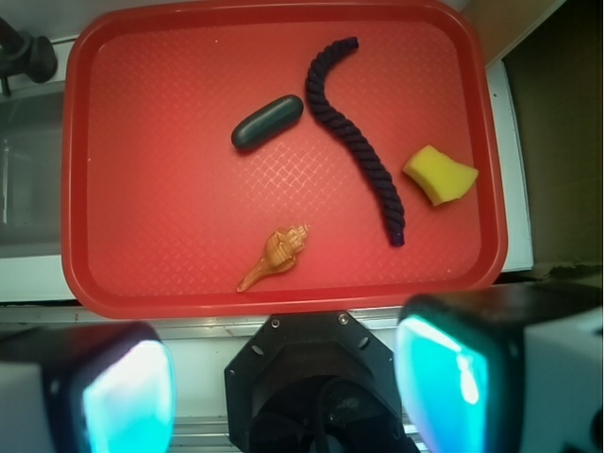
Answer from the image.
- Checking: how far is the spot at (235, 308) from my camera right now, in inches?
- 10.7 inches
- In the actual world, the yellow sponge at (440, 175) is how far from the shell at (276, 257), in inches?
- 6.4 inches
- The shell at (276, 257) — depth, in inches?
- 10.4 inches
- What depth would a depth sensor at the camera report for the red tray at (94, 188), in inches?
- 11.4 inches
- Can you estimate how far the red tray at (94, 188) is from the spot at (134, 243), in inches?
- 2.6 inches
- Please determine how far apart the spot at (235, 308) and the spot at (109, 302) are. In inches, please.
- 4.5 inches
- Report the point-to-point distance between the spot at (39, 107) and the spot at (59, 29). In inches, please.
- 3.4 inches
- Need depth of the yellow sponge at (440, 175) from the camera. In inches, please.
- 10.7 inches
